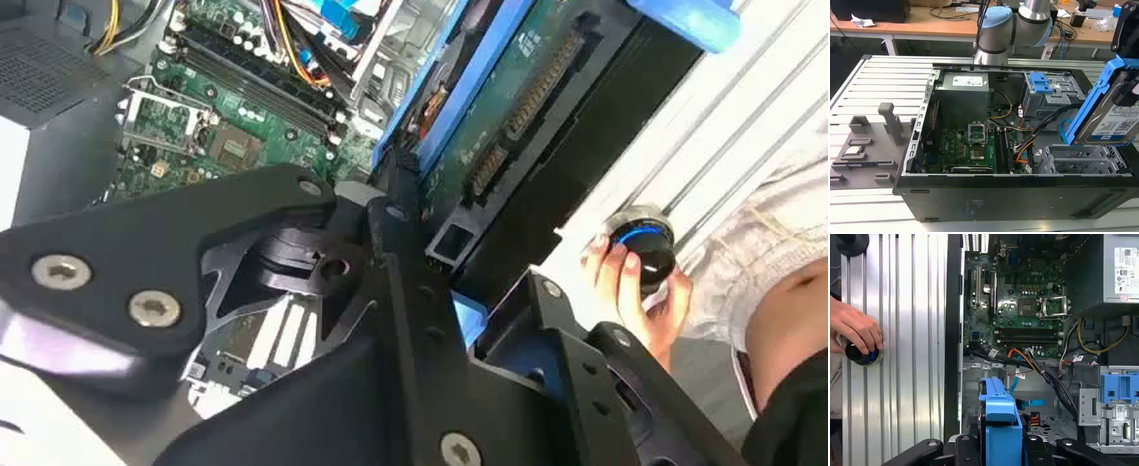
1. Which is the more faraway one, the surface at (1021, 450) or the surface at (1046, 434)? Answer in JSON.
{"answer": "surface at (1046, 434)"}
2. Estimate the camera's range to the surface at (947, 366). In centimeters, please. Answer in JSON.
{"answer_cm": 29.5}
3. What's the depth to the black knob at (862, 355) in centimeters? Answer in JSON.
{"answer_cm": 42.1}
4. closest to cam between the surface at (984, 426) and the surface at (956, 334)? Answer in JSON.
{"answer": "surface at (984, 426)"}
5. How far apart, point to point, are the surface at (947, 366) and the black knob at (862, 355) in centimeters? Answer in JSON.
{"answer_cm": 24.7}
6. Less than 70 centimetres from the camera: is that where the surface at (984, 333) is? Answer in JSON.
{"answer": true}
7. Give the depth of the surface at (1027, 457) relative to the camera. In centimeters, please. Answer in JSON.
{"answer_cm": 9.1}
